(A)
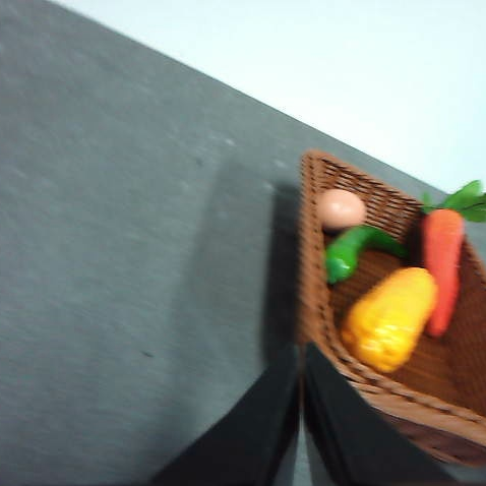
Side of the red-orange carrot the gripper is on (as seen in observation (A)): left
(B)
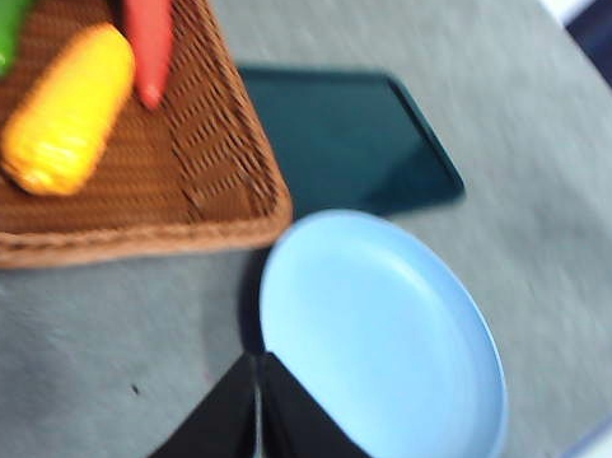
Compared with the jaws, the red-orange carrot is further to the left in the image.
